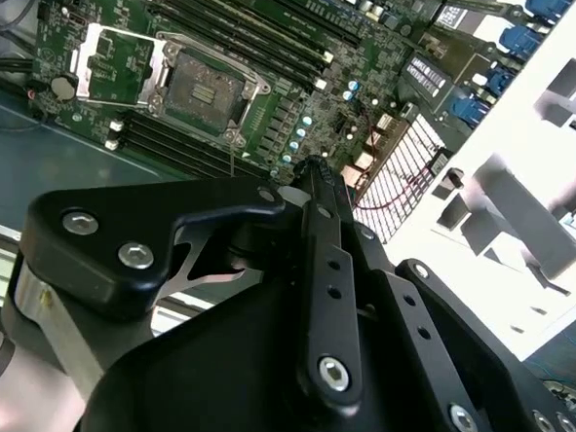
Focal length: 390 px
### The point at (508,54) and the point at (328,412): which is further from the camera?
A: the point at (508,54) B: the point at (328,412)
A

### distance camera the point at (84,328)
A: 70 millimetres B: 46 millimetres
A

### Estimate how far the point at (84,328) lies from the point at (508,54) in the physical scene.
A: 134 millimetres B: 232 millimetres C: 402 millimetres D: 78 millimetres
B

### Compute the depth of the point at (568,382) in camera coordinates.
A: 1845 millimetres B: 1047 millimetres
A

